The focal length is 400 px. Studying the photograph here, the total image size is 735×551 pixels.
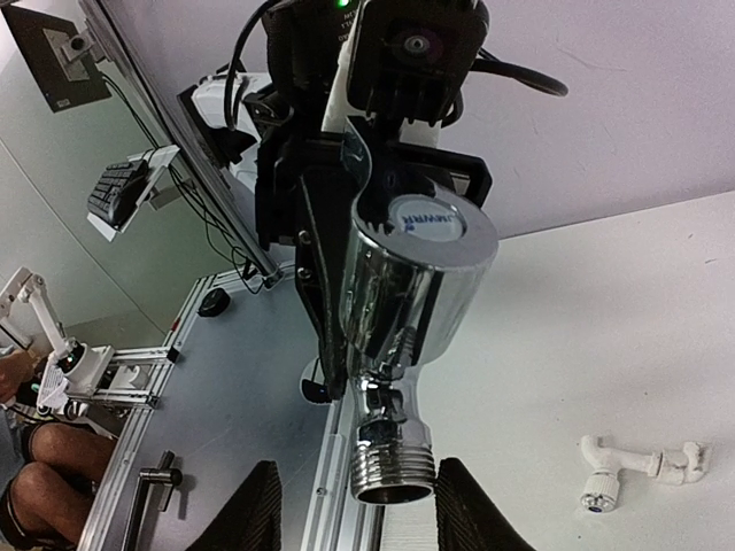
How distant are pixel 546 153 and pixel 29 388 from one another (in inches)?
102.89

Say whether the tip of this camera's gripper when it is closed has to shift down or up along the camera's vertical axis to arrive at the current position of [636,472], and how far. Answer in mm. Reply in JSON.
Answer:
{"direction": "down", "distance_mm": 162}

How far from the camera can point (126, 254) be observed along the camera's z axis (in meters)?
1.497

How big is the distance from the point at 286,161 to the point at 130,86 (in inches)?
24.08

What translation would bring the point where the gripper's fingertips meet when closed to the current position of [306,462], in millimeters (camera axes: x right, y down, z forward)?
(-76, 206, 410)

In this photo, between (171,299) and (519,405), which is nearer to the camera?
(519,405)

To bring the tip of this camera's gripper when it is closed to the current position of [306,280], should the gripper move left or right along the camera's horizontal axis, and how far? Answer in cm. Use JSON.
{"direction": "left", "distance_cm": 2.4}

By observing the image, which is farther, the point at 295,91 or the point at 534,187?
the point at 534,187

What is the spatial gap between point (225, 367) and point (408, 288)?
0.719m

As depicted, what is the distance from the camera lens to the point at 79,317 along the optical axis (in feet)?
6.092

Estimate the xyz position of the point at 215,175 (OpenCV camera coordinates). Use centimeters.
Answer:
(-27.0, -19.0, 69.5)

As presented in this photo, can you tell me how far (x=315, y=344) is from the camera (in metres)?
0.663

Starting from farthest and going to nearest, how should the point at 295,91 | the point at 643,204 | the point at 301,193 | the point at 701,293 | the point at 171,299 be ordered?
the point at 171,299 → the point at 643,204 → the point at 701,293 → the point at 295,91 → the point at 301,193

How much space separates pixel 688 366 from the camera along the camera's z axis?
36.7 cm

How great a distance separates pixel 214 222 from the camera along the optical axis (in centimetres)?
77.4

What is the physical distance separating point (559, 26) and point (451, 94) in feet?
1.638

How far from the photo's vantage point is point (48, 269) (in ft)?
5.348

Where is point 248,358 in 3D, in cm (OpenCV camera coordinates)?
(-20.5, 15.3, 70.7)

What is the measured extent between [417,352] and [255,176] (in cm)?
45.2

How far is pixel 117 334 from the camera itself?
1.890 metres

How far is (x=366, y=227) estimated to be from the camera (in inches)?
2.83

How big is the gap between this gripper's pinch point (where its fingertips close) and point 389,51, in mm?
117

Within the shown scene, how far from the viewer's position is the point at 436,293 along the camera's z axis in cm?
6.9

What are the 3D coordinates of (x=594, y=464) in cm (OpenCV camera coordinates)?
(25.1, 20.1, 33.9)

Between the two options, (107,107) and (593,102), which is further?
(107,107)

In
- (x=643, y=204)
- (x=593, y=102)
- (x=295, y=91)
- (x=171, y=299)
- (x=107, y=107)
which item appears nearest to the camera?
(x=295, y=91)

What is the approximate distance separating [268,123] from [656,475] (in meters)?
0.486
